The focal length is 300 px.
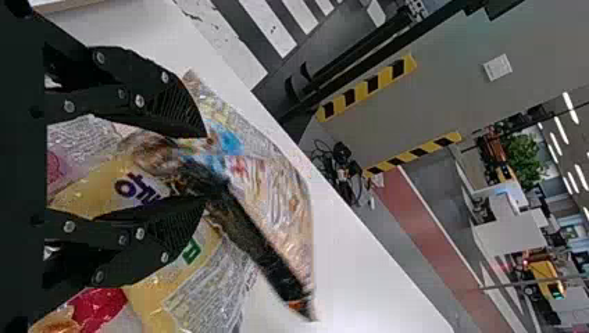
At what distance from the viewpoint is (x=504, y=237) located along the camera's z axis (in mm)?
5110

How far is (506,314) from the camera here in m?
4.625

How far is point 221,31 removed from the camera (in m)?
1.823

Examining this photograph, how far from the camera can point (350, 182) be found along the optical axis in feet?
7.144

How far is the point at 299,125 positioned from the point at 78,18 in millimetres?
1753

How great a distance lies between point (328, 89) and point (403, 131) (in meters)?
1.029

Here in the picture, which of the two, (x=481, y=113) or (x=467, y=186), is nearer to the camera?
(x=481, y=113)

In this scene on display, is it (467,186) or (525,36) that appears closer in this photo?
(525,36)

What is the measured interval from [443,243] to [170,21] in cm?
385.3

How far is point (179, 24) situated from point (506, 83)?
1.993m

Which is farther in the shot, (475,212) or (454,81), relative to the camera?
(475,212)

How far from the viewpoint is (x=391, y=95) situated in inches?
81.67

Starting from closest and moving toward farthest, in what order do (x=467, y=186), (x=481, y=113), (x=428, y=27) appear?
(x=428, y=27), (x=481, y=113), (x=467, y=186)

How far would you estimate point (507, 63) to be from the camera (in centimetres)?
176.0

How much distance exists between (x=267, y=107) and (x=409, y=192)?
2.099 metres

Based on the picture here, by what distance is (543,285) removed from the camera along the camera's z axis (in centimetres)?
579.1

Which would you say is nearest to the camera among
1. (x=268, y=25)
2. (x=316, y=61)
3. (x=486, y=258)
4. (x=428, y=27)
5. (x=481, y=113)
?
(x=428, y=27)

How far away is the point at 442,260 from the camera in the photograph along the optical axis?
3.321m

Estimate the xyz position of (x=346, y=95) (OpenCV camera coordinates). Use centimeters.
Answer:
(34.1, -50.6, 217.3)

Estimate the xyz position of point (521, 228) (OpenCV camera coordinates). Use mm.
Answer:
(3704, 1053, 4981)

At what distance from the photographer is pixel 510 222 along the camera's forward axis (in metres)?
5.060

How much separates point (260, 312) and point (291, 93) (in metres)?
1.920

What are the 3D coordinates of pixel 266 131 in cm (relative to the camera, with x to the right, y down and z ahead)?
(-6.1, -6.3, 55.9)
